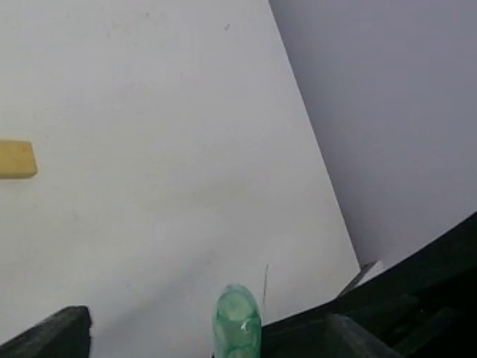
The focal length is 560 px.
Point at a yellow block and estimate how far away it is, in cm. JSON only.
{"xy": [3, 158], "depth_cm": 33.6}
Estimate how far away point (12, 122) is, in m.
0.36
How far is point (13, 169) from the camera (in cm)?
34.1
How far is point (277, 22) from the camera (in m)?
0.74
